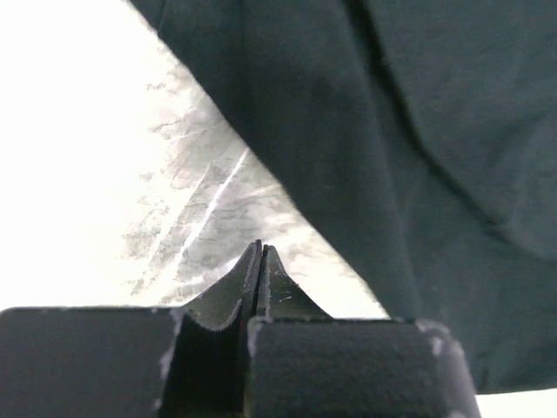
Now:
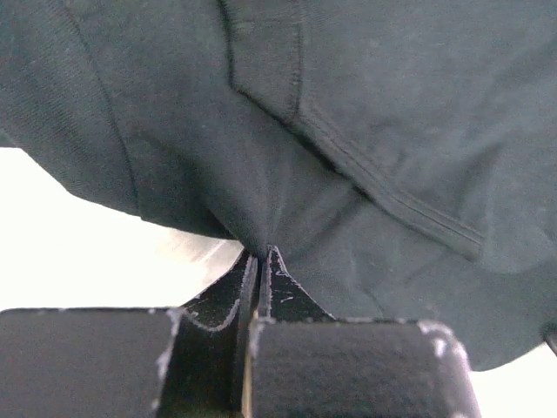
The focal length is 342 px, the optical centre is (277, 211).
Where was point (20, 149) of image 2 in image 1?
out of view
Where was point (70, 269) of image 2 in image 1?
out of view
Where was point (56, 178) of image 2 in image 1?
out of view
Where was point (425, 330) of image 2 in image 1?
on the gripper
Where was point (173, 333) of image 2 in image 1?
on the gripper
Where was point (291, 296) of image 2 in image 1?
on the gripper
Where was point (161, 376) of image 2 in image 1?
on the gripper
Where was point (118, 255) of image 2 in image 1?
out of view
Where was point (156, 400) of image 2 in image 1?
on the gripper
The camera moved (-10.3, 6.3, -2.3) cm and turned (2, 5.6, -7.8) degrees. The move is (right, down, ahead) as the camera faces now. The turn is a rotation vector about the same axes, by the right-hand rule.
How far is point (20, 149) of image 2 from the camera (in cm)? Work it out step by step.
Same point in image 1: out of view, so can't triangulate
Depth ≈ 11.9 cm
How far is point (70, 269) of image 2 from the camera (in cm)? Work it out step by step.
Same point in image 1: out of view, so can't triangulate
Depth ≈ 14.1 cm
